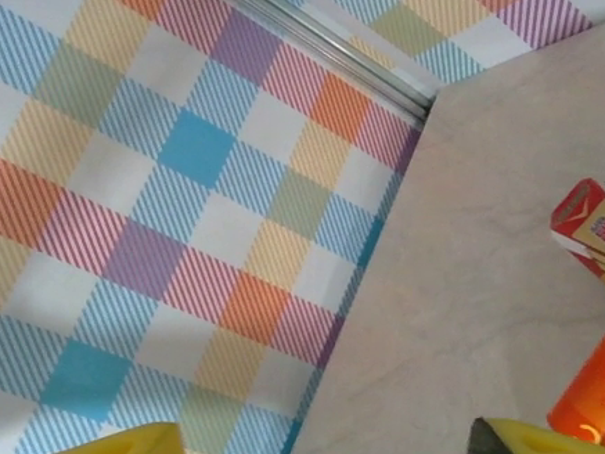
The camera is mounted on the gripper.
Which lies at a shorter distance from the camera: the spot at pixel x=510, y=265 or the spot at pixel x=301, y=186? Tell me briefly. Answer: I'd say the spot at pixel x=510, y=265.
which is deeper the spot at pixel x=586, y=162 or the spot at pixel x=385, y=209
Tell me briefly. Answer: the spot at pixel x=385, y=209
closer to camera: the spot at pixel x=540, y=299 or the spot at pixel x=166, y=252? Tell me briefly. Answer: The spot at pixel x=540, y=299 is closer.
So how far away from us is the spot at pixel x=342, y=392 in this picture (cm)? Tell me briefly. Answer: It's 72.4 centimetres away.
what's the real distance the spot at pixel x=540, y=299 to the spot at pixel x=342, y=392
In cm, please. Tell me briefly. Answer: Best guess: 31.9 centimetres.
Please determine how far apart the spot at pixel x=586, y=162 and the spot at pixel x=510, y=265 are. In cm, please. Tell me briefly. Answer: Around 12.6 centimetres.
